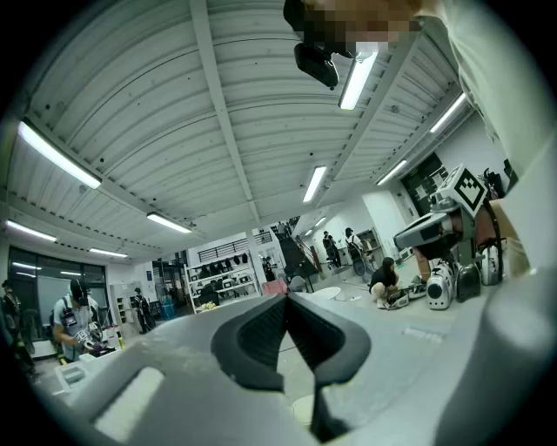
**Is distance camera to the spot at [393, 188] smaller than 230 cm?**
No.

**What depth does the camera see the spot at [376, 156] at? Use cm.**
That's 268.7 cm.

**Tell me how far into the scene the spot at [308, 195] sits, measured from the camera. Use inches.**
Its depth is about 111.8 in.

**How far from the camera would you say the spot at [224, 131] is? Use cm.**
Roughly 116.0 cm.

